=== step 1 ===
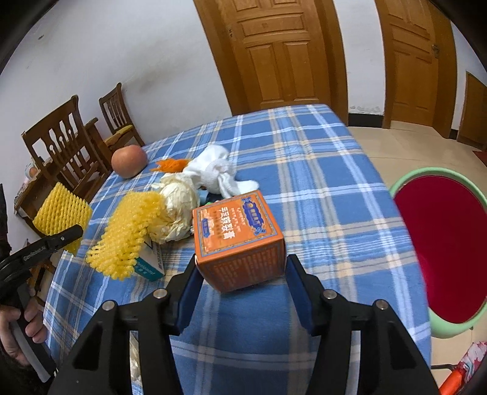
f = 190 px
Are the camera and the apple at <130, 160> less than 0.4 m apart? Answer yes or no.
Yes
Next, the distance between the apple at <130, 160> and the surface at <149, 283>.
Roughly 0.25 m in a straight line.
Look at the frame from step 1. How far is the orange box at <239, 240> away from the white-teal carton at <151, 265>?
About 0.10 m.
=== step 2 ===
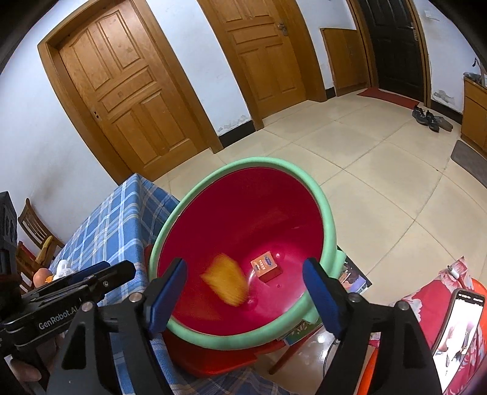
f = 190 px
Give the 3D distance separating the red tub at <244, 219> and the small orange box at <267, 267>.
roughly 0.12 m
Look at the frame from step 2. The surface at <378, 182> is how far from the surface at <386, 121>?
Around 0.86 m.
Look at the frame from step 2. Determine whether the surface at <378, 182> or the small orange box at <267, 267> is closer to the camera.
I'd say the small orange box at <267, 267>.
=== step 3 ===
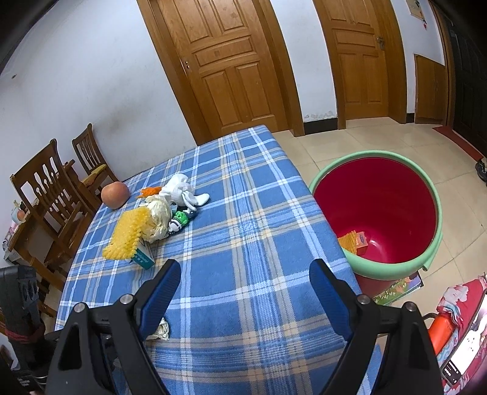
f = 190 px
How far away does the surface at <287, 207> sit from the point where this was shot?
0.24 m, roughly.
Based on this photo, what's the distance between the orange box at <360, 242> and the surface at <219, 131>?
1.71 m
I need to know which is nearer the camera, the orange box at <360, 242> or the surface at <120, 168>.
The orange box at <360, 242> sits closer.
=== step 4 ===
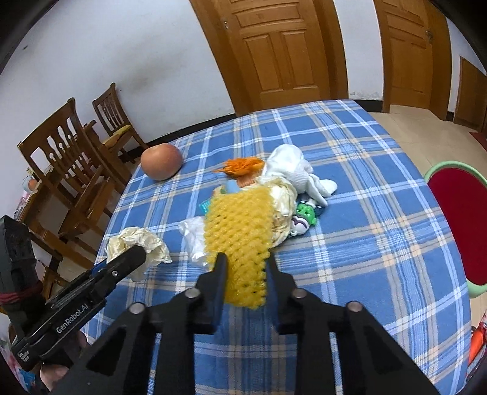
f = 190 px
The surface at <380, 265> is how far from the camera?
About 0.14 m from the camera.
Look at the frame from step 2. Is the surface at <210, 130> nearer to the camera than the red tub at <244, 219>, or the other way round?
the red tub at <244, 219>
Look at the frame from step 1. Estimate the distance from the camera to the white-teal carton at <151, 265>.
Maybe 0.15 m.
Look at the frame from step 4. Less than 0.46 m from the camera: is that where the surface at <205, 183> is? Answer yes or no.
Yes
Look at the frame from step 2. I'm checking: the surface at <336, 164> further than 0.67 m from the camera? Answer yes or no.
Yes
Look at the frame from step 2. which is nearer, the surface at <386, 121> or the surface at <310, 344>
The surface at <310, 344> is closest.
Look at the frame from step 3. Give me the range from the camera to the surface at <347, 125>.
The camera is 1.54 m from the surface at <347, 125>.
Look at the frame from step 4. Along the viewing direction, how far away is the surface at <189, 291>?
I'd estimate 0.08 m.
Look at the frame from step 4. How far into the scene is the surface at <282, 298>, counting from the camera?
The surface at <282, 298> sits about 0.08 m away.
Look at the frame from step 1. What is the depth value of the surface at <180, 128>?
Close to 1.60 m.
